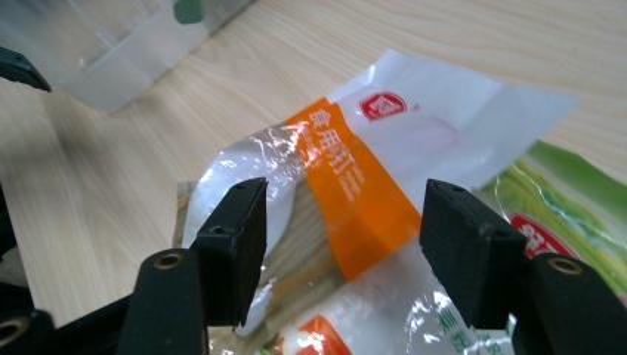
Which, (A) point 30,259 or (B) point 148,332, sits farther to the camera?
(A) point 30,259

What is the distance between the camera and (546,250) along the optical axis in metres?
0.129

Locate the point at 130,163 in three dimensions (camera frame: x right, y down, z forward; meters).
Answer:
(-0.160, -0.013, 0.282)

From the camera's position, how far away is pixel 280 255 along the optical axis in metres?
0.146

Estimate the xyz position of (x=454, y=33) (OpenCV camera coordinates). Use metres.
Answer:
(0.106, -0.108, 0.237)

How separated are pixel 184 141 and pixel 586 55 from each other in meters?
0.294

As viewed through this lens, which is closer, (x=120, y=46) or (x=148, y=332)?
(x=148, y=332)

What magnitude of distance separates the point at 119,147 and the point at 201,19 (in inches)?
5.76

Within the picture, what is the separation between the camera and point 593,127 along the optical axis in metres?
0.178

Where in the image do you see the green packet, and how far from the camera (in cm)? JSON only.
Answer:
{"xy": [577, 206], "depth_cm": 13.3}

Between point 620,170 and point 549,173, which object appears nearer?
point 549,173

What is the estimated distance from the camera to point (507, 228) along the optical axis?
7.0 centimetres

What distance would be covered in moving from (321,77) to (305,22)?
0.075 m

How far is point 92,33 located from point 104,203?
0.228 meters

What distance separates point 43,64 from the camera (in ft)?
1.038

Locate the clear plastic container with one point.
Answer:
(111,45)

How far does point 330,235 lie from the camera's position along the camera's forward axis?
0.137 metres

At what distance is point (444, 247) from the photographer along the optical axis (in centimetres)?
8.7

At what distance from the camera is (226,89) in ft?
0.945
